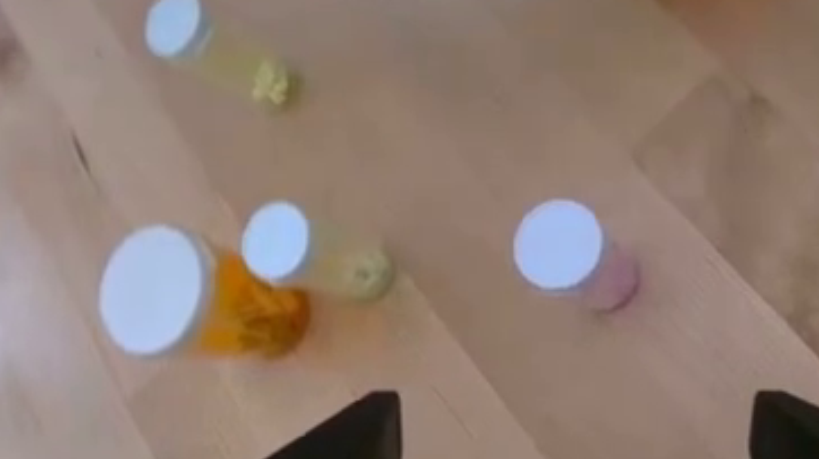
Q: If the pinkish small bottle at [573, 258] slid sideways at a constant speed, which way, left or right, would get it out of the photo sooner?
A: right
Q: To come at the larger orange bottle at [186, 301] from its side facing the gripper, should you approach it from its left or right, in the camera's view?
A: right
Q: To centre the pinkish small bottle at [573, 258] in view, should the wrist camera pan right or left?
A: right
